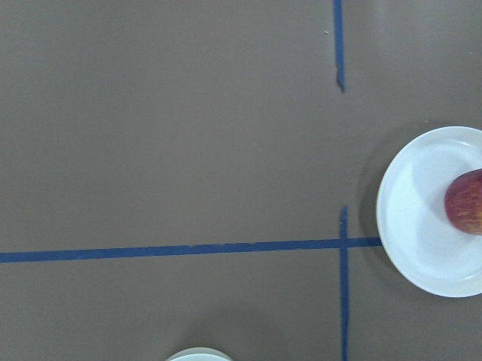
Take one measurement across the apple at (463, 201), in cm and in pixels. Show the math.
Actual size ≈ 5.8 cm
Edge pixels: (463, 174), (463, 231)
Apparent size = 231 - 174 = 57 px
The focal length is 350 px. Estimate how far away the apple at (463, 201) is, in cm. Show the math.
Distance = focal length × actual size / apparent size = 350 × 5.8 / 57 = 35.6 cm
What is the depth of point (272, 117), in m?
0.358
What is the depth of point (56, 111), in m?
0.347
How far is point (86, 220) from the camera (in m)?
0.347
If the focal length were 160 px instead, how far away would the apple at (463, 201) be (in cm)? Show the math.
Distance = focal length × actual size / apparent size = 160 × 5.8 / 57 = 16.3 cm
